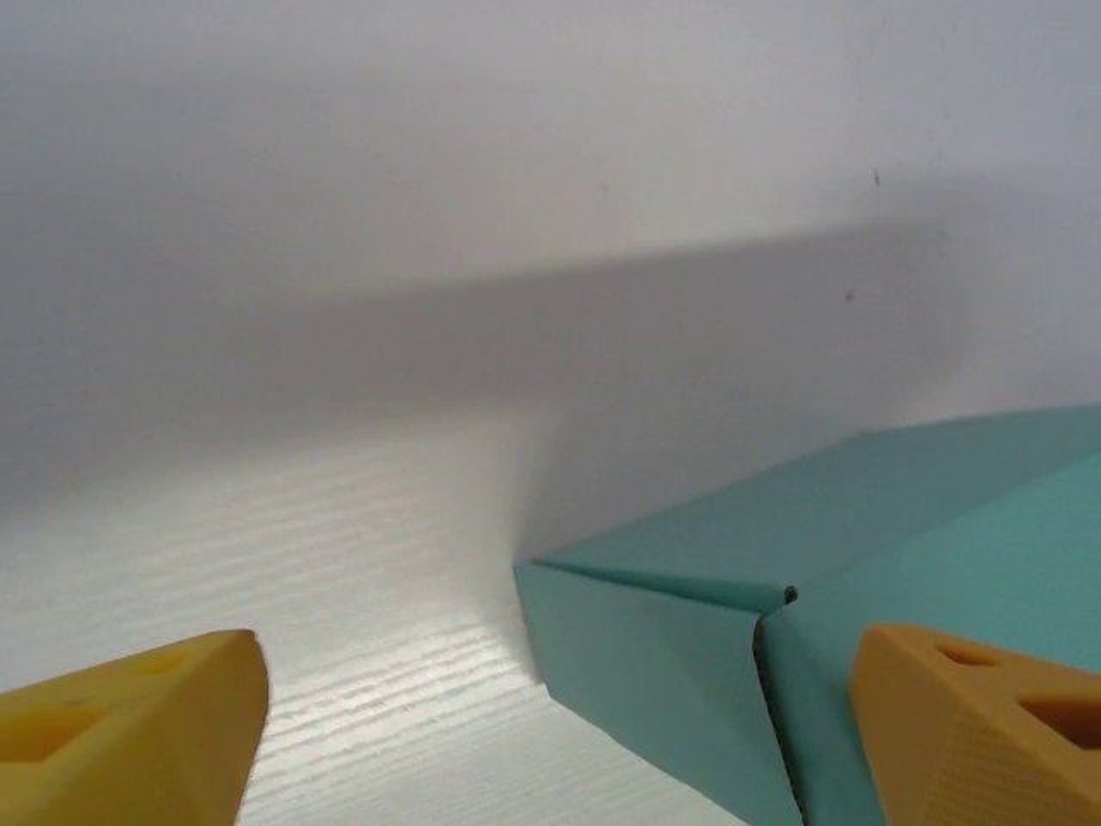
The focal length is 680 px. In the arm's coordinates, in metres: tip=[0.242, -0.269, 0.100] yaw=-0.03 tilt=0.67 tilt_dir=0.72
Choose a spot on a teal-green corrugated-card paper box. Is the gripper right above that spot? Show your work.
Teal-green corrugated-card paper box: at (697, 628)
Spot straight below the gripper: (383, 543)
Error right in the picture ~ 0.026 m
Error up in the picture ~ 0.001 m
Picture right, in the arm's axes = (cos(yaw), sin(yaw)) = (cos(-0.03), sin(-0.03)) = (1.000, -0.030)
Picture up, in the arm's axes = (-sin(yaw), cos(yaw)) = (0.030, 1.000)
Move = error right * picture right + error up * picture up = 0.026 * (1.000, -0.030) + 0.001 * (0.030, 1.000) = (0.026, 0.000) m
Target = tip + move = (0.242, -0.269) + (0.026, 0.000) = (0.268, -0.269) m
Distance to move = sqrt(0.026**2 + 0.000**2) = 0.026 m
Lined up (within 0.02 m)? 0.026 >= 0.02, so no
